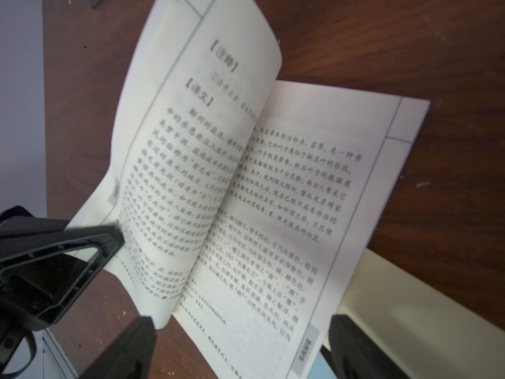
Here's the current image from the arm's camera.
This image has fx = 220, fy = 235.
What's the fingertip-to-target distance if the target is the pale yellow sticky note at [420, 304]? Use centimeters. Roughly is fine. approx. 8 centimeters
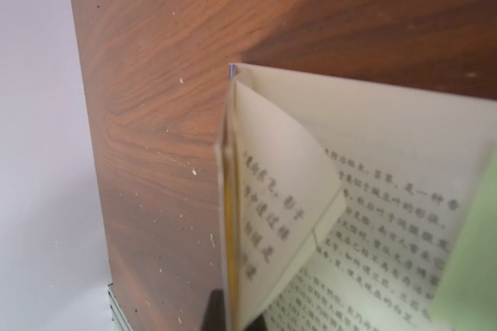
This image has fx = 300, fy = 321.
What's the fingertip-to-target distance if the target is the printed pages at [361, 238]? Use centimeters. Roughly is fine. approx. 6 centimeters
